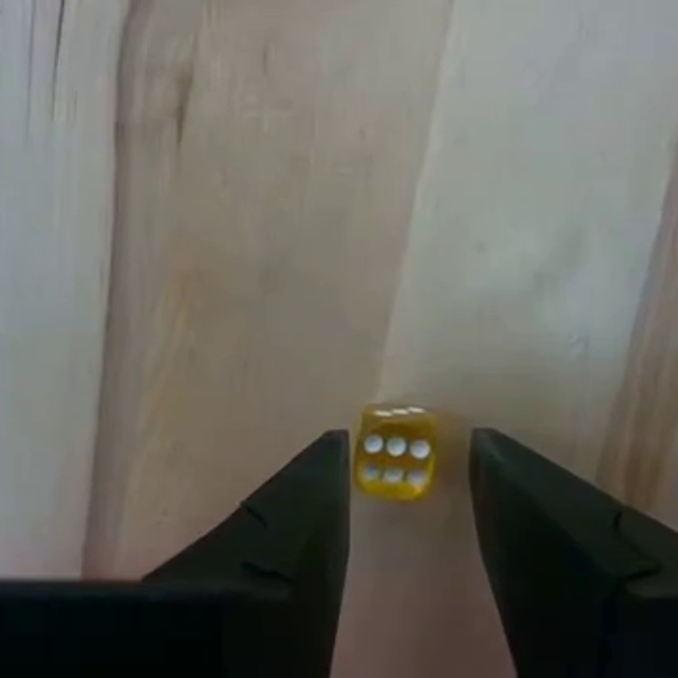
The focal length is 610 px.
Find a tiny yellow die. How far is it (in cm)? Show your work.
Position in the image: (396, 441)
Edges: (388, 498), (403, 405)
Size in the image = √((403 - 388)² + (498 - 405)²) = 94 px
True size ≈ 1.7 cm
Depth = focal length · true size / size in the image = 610 · 1.7 / 94 = 11.0 cm
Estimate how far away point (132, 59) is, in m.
0.110
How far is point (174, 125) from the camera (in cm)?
11.1
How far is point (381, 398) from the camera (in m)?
0.114
